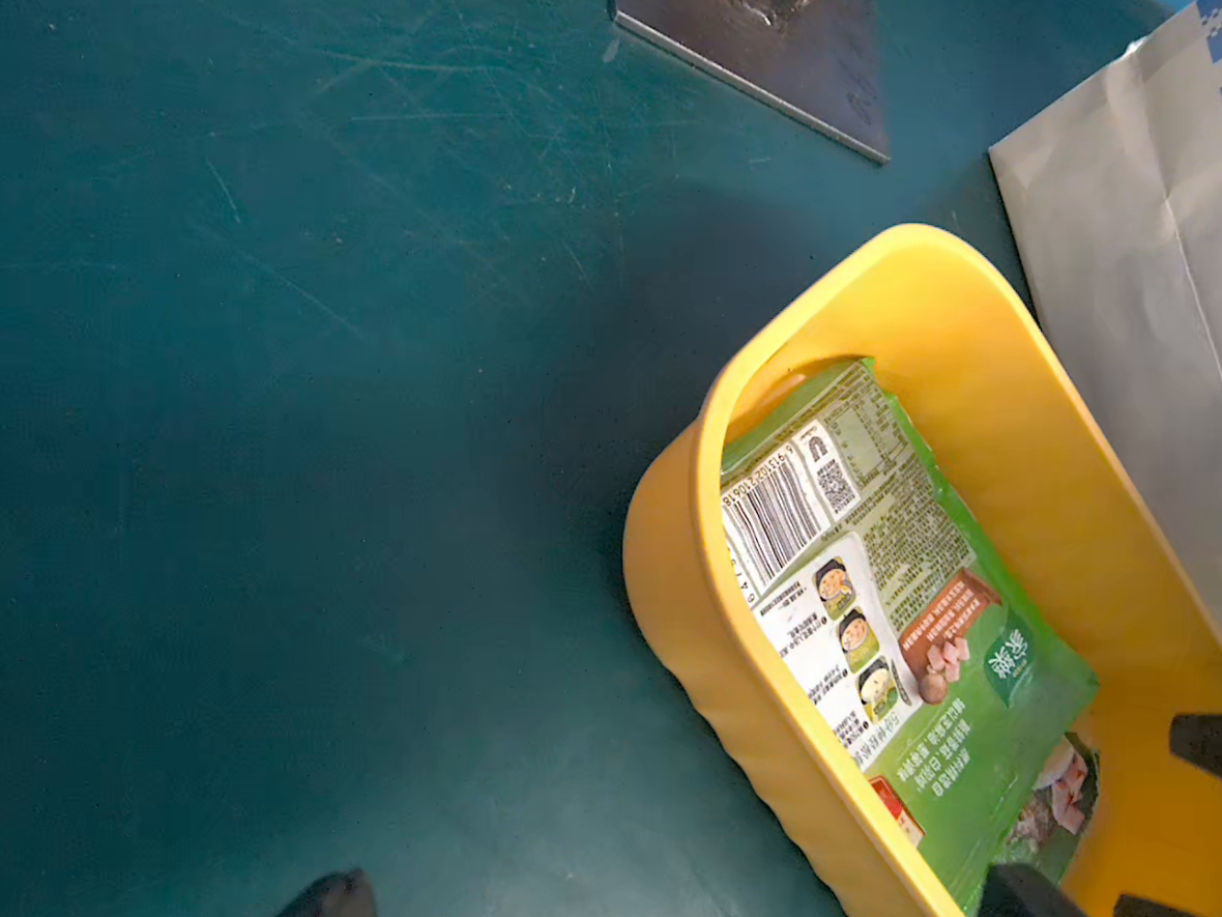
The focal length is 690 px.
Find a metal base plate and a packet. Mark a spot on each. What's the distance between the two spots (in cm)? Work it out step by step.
Metal base plate: at (810, 65), depth ≈ 29.1 cm
Packet: at (948, 687), depth ≈ 23.4 cm
Gap in the image plane ≈ 23.0 cm
Depth gap = 29.1 - 23.4 = 5.7 cm
Straight-line distance = sqrt(gap in the image plane^2 + depth gap^2) = sqrt(23.0^2 + 5.7^2) = 23.7 cm
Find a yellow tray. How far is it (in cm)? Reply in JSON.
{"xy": [920, 308], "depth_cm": 21.9}
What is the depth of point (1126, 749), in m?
0.263
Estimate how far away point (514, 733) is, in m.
0.174
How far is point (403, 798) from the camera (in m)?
0.159
